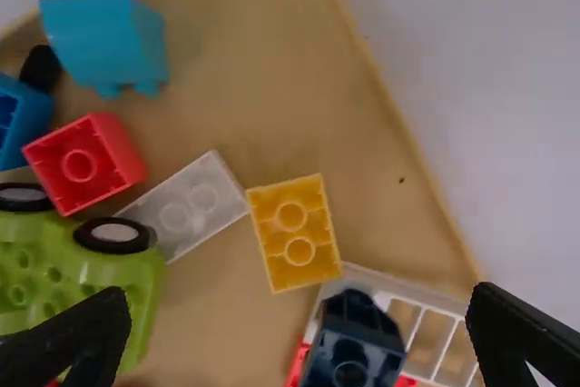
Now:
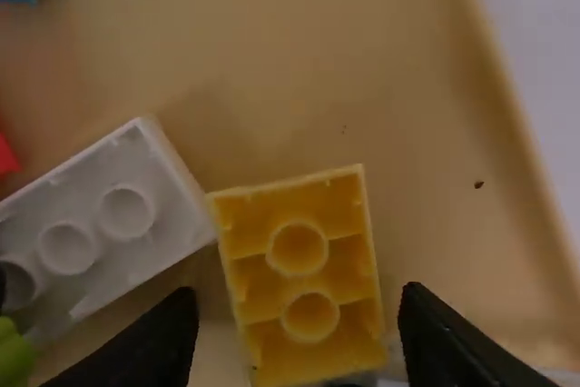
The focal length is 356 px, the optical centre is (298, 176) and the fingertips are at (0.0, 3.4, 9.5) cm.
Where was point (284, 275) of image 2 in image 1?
[285, 230]
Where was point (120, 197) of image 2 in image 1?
[200, 192]
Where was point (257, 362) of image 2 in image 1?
[273, 277]
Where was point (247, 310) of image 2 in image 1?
[267, 249]
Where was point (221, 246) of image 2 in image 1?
[252, 216]
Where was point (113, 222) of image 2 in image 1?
[197, 205]
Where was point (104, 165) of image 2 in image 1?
[192, 176]
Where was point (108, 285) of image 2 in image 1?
[194, 238]
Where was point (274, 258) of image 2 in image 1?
[279, 222]
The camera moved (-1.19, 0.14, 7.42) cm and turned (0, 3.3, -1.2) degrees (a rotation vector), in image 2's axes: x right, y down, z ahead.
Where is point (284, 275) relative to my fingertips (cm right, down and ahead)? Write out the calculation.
In image 1: (285, 230)
Lens distortion: small
Corrected for the turn = (285, 230) rotated by (0, -3.3, 1.2) degrees = (263, 230)
Shift in y = 230 - 275 = -45 px
Pixels from centre = 230 - 176 = 54 px
Depth = (focal length * move down - pixels from centre * move ahead) / shift = (356 * 0.14 - 54 * 7.42) / (-45) = (49.84 - 400.68) / (-45) = -350.84 / (-45) = 7.8 cm
Right of the camera = (x - centre x) * depth / focal length = (284 - 298) * 7.8 / 356 = -0.3 cm
Down from the camera = (y - centre y) * depth / focal length = (275 - 176) * 7.8 / 356 = 2.2 cm
From the fingertips = (right, down, depth) - fingertips = (-0.3, 2.2, 7.8) - (0.0, 3.4, 9.5) = (-0.3, -1.2, -1.7) cm
Between the fingers? no
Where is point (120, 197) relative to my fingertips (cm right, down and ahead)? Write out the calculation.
In image 1: (200, 192)
Lens distortion: small
Corrected for the turn = (200, 192) rotated by (0, -3.3, 1.2) degrees = (177, 190)
Shift in x = 177 - 120 = 57 px
Pixels from centre = 177 - 298 = -121 px
Depth = (focal length * move right - pixels from centre * move ahead) / shift = (356 * (-1.19) - (-121) * 7.42) / 57 = (-423.64 - (-897.82)) / 57 = 474.18 / 57 = 8.3 cm
Right of the camera = (x - centre x) * depth / focal length = (120 - 298) * 8.3 / 356 = -4.2 cm
Down from the camera = (y - centre y) * depth / focal length = (197 - 176) * 8.3 / 356 = 0.5 cm
From the fingertips = (right, down, depth) - fingertips = (-4.2, 0.5, 8.3) - (0.0, 3.4, 9.5) = (-4.2, -2.9, -1.2) cm
Between the fingers? no
